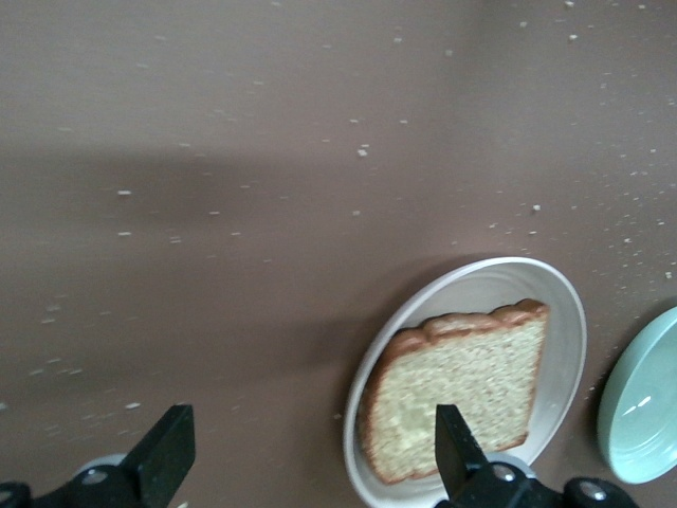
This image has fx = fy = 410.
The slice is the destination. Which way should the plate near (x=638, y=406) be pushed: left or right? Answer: Left.
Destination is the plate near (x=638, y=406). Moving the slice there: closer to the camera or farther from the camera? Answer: Farther.
